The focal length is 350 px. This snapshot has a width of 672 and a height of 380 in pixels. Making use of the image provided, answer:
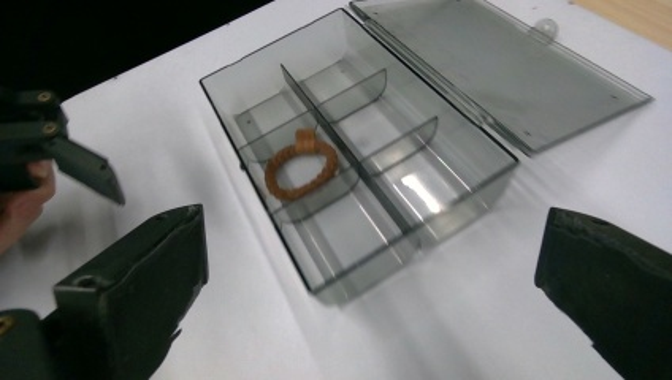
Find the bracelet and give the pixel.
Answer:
[303, 167]

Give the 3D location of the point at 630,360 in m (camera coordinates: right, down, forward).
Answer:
(0.056, 0.032, 0.065)

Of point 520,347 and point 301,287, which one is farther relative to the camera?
point 301,287

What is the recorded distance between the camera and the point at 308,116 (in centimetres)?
24.9

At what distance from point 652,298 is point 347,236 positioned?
6.50 inches

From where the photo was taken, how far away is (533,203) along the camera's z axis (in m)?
0.21

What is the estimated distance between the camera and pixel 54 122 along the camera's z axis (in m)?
0.18

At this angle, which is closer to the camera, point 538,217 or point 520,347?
point 520,347

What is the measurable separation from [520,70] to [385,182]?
0.14m

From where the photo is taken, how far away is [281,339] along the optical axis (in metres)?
0.19

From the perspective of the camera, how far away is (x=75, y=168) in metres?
0.18

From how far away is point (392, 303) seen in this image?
19.2cm

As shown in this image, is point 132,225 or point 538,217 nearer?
point 538,217

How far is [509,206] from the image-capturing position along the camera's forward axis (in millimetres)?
208

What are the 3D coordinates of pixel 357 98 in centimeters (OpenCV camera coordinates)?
(1.6, -6.8, 25.8)

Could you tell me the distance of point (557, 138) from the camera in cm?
19.2

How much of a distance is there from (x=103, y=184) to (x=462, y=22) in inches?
11.53

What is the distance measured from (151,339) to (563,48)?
316 mm

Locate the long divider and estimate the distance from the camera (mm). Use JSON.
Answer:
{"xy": [343, 148], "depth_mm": 243}
